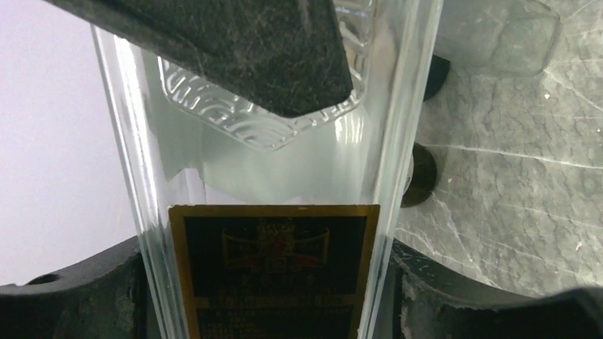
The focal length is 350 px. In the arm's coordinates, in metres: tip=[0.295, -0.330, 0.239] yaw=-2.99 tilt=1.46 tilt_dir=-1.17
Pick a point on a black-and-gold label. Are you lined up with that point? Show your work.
Black-and-gold label: pixel (272, 260)
Going straight down, the gripper lands at: (579, 263)
Error right in the image ≈ 0.057 m (measured in the arm's xy plane; from this camera angle, the point appears left of the landing spot)
Error up in the image ≈ -0.029 m
Image right, in the arm's axes = (cos(yaw), sin(yaw)) = (cos(-2.99), sin(-2.99)) = (-0.989, -0.151)
Image up, in the arm's axes = (-sin(yaw), cos(yaw)) = (0.151, -0.989)
Move = error right × image right + error up × image up = 0.057 × (-0.989, -0.151) + (-0.029) × (0.151, -0.989) = (-0.061, 0.020) m
New position = tip + move = (0.295, -0.330) + (-0.061, 0.020) = (0.234, -0.310) m
Distance to move = √((-0.061)² + 0.020²) = 0.064 m
Lined up (within 0.02 m)? 0.064 ≥ 0.02, so no
